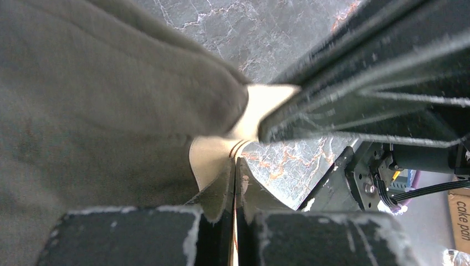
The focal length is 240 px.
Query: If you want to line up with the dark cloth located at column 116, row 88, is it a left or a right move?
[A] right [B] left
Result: B
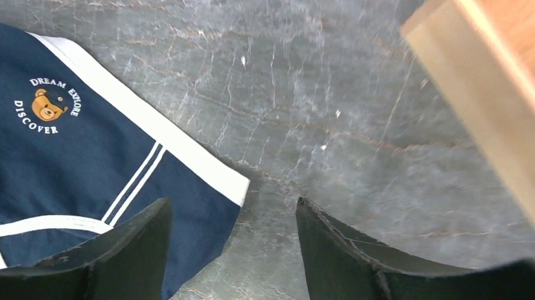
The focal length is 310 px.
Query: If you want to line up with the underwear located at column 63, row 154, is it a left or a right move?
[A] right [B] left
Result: B
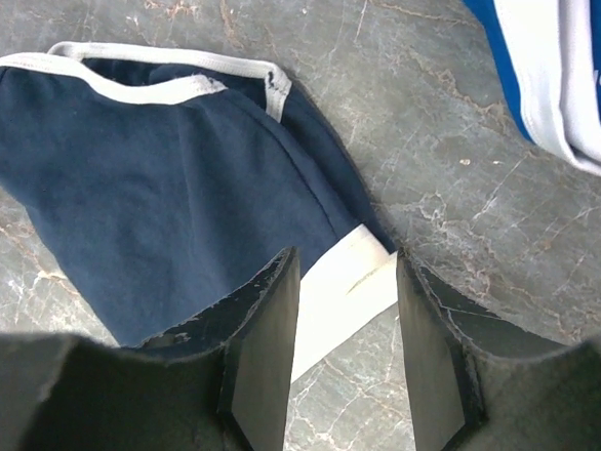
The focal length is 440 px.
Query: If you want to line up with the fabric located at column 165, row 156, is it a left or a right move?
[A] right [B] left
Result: B
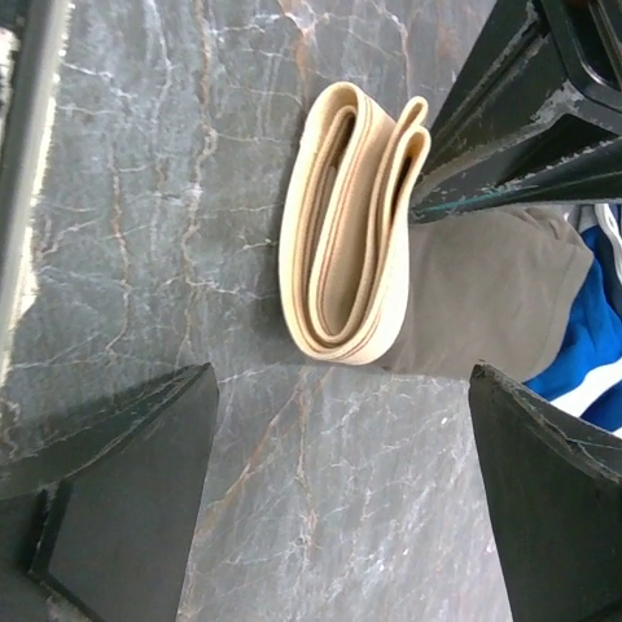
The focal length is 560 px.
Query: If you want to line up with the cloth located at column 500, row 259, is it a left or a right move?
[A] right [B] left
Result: A
